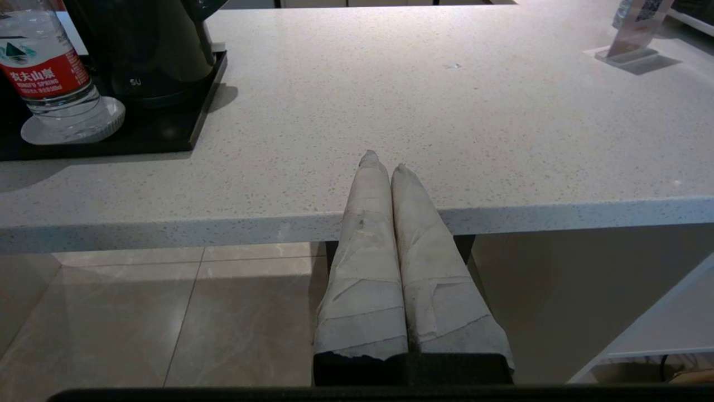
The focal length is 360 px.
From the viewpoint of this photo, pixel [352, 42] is 58 centimeters away.
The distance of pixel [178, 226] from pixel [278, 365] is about 90 centimeters.
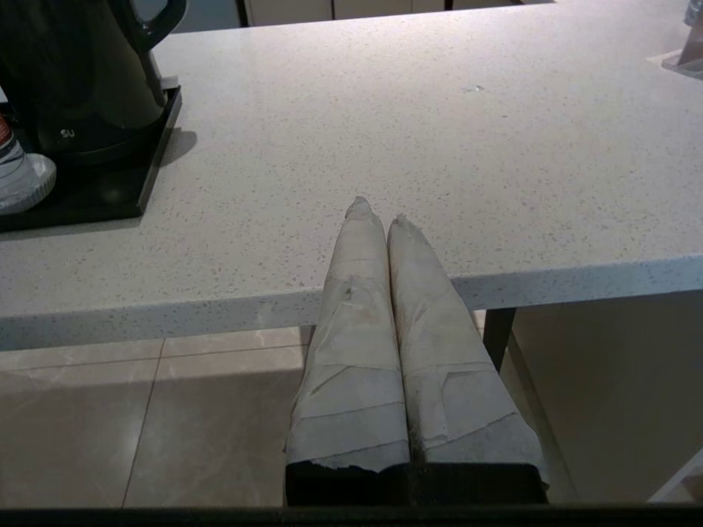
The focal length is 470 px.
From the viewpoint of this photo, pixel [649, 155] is 40 centimeters away.
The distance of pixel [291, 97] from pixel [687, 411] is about 63 centimeters.
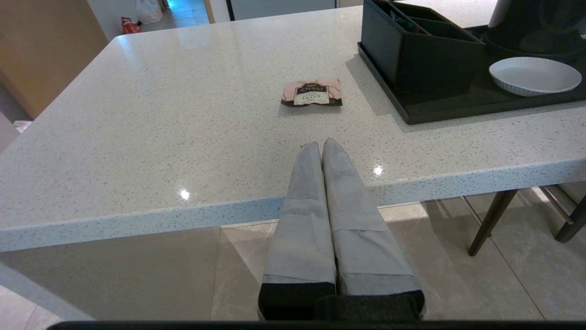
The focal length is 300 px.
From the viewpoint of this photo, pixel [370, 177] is 32 centimeters away.
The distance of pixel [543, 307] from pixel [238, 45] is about 127 centimeters.
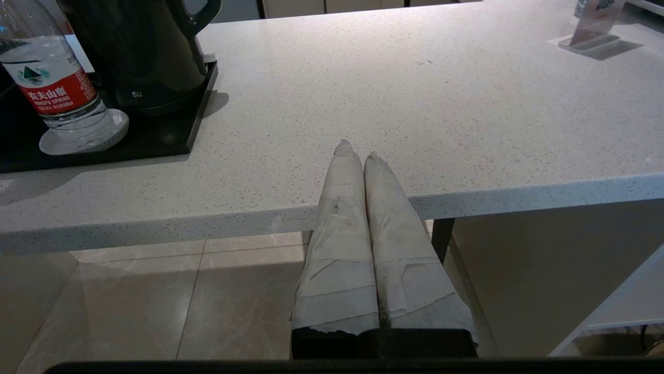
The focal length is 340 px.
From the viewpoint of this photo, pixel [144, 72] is 42 centimeters away.
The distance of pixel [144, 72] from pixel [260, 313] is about 95 centimeters.
